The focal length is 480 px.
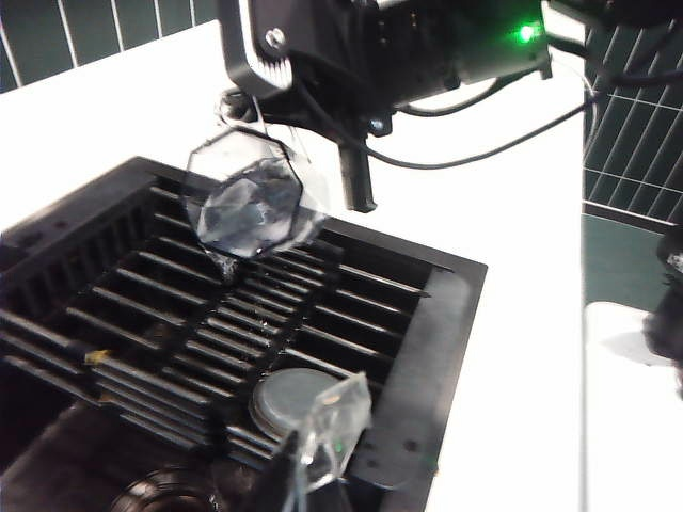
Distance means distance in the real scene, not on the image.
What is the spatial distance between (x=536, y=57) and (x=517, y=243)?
26.4cm

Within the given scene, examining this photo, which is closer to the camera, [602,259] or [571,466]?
[571,466]

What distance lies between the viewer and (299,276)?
1.608 feet

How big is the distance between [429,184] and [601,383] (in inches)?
10.70

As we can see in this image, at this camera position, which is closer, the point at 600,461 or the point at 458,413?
the point at 458,413

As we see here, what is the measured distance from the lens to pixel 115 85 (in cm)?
62.4

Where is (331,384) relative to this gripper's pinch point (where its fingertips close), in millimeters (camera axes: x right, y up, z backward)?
(-7, -67, -304)

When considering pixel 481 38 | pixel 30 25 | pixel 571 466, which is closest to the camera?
pixel 481 38

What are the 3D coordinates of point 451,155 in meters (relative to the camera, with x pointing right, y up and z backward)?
(0.131, 0.132, -0.625)

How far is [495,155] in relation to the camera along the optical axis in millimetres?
639

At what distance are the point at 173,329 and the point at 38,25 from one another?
363 millimetres

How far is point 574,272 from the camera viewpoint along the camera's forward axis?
46.0 centimetres

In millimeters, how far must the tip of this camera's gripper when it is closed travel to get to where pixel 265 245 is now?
204

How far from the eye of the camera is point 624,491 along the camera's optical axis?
13.81 inches

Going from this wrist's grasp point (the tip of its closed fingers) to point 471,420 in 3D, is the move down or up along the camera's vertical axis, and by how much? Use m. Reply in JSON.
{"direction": "down", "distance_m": 0.071}

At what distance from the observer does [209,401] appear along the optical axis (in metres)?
0.314

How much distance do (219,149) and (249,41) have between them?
0.094 meters

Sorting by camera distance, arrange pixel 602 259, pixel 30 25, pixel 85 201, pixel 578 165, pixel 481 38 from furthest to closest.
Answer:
pixel 602 259 → pixel 578 165 → pixel 30 25 → pixel 85 201 → pixel 481 38

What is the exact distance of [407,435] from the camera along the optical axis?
0.301m

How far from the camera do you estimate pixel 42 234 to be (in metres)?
0.415

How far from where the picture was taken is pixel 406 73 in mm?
272

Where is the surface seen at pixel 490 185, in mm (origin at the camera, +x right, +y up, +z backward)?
(166, 86, -576)

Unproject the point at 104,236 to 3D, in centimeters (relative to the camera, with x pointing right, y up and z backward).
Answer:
(-23.4, 2.0, -46.2)

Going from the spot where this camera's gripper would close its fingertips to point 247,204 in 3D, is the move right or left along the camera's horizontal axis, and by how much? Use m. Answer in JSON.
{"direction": "left", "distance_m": 0.051}

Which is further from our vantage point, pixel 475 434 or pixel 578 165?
pixel 578 165

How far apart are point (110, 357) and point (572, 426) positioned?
32.0 centimetres

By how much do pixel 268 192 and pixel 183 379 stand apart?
0.203 meters
